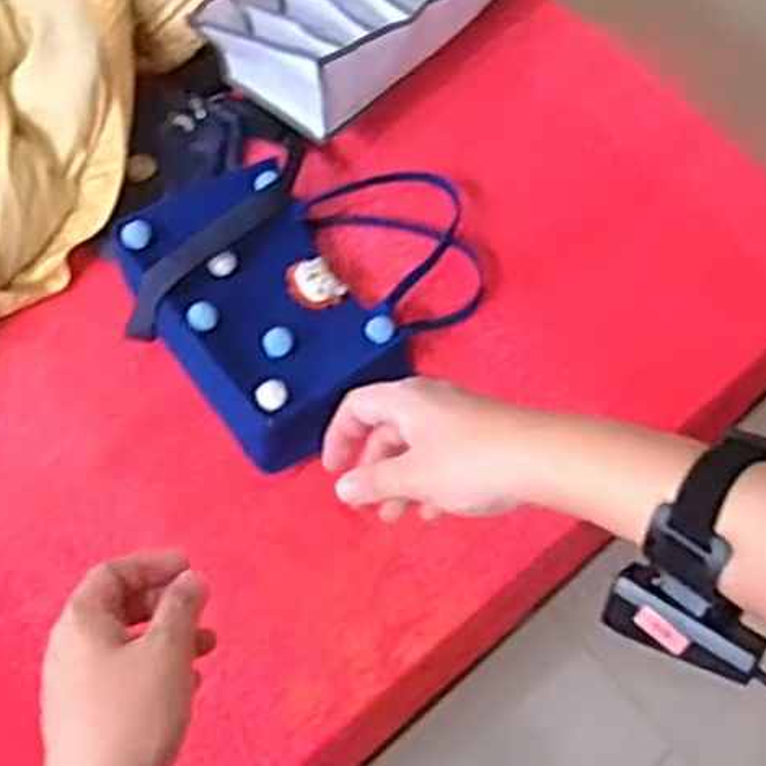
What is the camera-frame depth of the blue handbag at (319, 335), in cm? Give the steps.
Edge pixels: (199, 393), (451, 181)
Actual span parallel to the image plane: about 35.4 cm
Apparent span = sqrt((451 - 199)^2 + (393 - 181)^2) = 329 px
Focal length: about 1080 px
Depth = focal length * actual span / apparent span = 1080 * 35.4 / 329 = 116.2 cm
